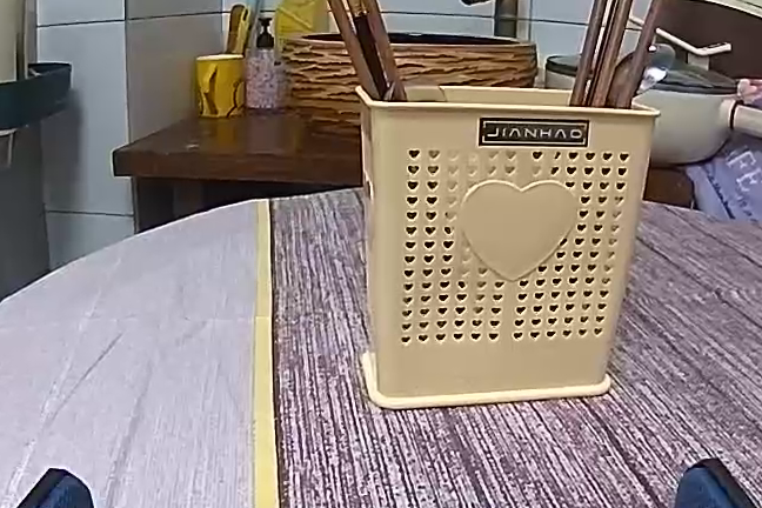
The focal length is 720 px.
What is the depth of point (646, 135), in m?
0.33
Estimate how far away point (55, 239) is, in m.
1.09
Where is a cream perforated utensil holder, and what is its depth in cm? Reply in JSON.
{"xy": [513, 247], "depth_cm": 33.8}
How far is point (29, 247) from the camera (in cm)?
102.9
